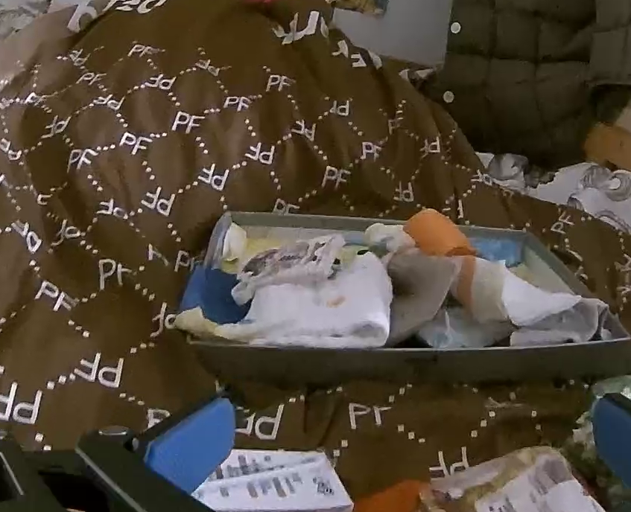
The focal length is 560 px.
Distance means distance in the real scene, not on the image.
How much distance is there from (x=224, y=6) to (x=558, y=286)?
627 millimetres

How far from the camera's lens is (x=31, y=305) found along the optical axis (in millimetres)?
362

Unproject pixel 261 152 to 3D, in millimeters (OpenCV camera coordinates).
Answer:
(-65, -122, 654)

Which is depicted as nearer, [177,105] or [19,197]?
[19,197]

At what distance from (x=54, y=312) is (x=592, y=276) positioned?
0.537m

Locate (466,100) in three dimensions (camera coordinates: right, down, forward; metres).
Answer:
(0.258, -0.276, 0.924)

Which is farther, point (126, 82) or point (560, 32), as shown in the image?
point (560, 32)

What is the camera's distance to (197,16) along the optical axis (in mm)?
751

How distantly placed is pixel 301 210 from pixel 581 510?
0.497 metres

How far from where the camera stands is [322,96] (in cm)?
71.4

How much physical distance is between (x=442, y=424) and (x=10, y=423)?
0.285 meters

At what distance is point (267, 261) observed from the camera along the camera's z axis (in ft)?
1.602

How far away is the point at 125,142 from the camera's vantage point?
1.891 feet

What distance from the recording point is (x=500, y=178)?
801mm

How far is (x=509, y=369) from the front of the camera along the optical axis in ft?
1.328

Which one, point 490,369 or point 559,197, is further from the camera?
point 559,197

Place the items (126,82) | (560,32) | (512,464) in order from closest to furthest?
(512,464) → (126,82) → (560,32)

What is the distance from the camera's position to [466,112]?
3.041ft

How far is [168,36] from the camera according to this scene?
2.322 ft

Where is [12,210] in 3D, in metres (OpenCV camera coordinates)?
(-0.253, -0.037, 0.410)

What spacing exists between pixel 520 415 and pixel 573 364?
0.244 ft

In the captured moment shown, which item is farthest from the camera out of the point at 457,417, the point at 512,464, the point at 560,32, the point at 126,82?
the point at 560,32

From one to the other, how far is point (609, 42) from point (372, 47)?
0.611 metres
